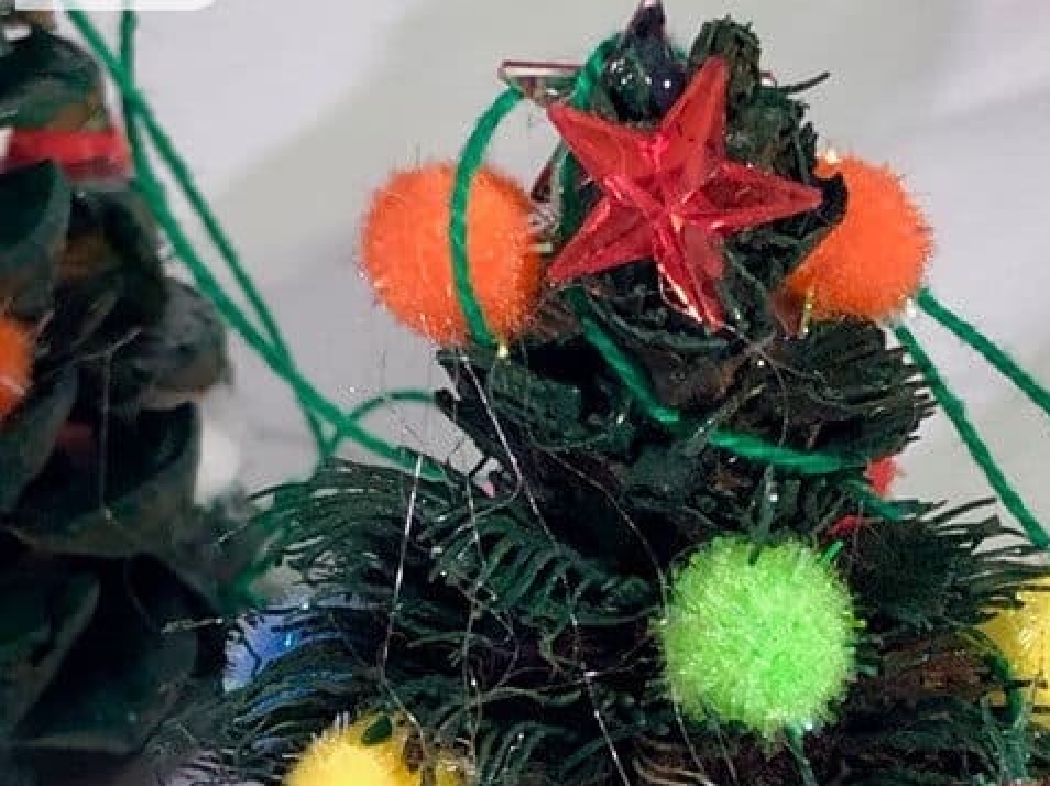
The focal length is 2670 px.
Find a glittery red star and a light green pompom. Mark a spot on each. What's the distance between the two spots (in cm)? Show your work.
Glittery red star: at (670, 194), depth ≈ 13.2 cm
Light green pompom: at (758, 635), depth ≈ 13.6 cm
Offset in the image plane ≈ 2.2 cm
Depth offset = 13.6 - 13.2 = 0.4 cm
Distance = √(offset in the image plane² + depth offset²) = √(2.2² + 0.4²) = 2.2 cm
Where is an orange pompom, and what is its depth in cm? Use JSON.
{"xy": [428, 252], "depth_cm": 14.0}
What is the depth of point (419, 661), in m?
0.148
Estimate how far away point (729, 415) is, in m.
0.138
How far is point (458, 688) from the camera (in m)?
0.144
